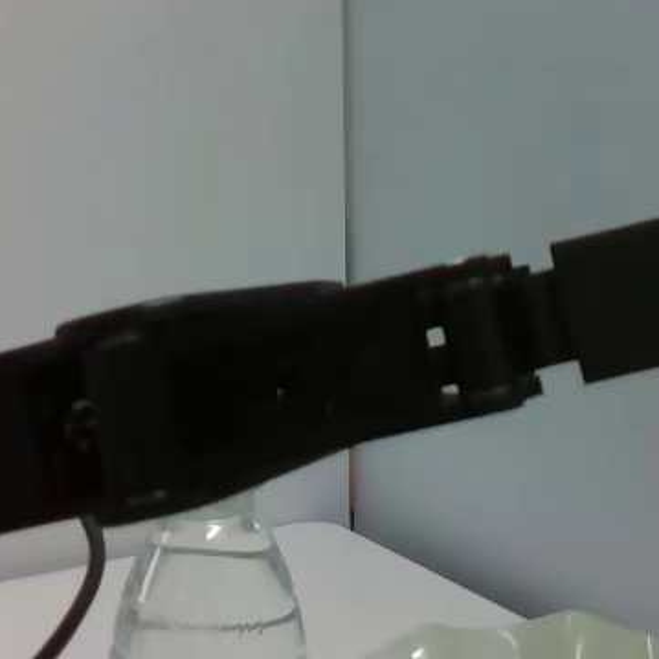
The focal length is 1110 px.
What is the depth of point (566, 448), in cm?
64.3
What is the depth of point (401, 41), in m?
0.78
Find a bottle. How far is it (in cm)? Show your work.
Position in the image: (208, 586)
Endpoints: (129, 576), (289, 576)
Apparent size = 289 - 129 = 160 px
Actual size ≈ 4.8 cm
Depth = focal length × actual size / apparent size = 1110 × 4.8 / 160 = 33.3 cm
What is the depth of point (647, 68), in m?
0.57
